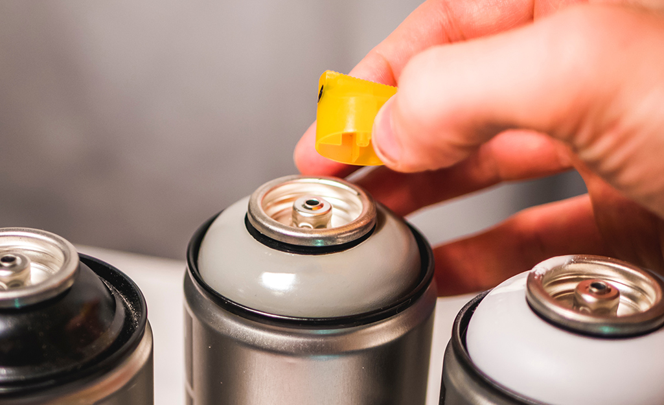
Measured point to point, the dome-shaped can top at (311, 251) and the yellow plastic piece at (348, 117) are 4cm apart.
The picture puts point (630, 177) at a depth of 20cm.
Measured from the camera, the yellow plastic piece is 23cm away.
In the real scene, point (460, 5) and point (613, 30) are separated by 12cm, point to point.
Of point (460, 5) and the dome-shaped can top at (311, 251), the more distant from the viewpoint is point (460, 5).
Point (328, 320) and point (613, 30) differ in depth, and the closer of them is point (613, 30).
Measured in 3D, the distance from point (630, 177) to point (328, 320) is 7cm.
